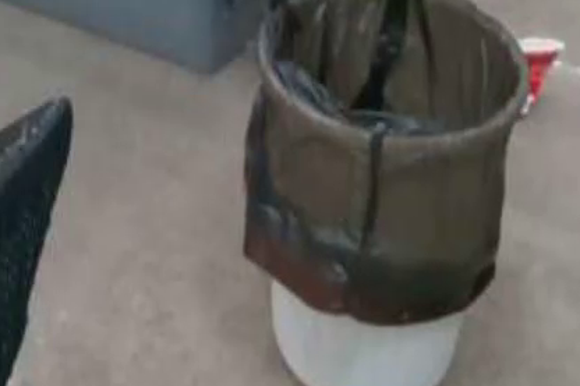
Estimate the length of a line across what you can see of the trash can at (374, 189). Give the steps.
True span: about 21.8 cm
Edge pixels: (246, 173), (502, 205)
Apparent span = sqrt((502 - 246)^2 + (205 - 173)^2) = 258 px
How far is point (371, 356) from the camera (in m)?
0.591
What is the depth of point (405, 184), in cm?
52.1
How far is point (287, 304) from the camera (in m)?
0.650
